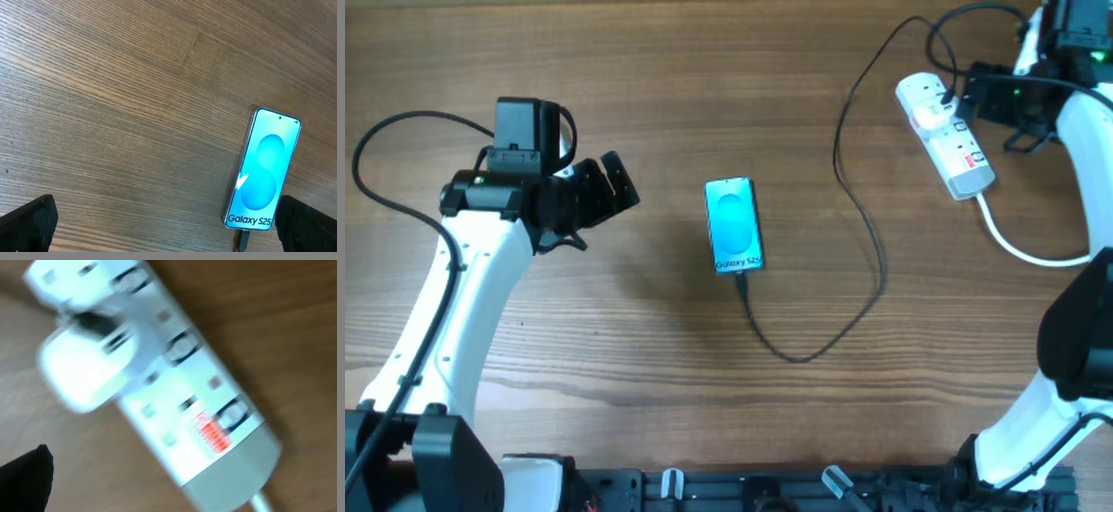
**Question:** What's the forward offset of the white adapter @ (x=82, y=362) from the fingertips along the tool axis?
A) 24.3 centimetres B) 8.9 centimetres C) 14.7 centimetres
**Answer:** B

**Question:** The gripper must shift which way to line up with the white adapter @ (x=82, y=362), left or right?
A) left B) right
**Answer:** A

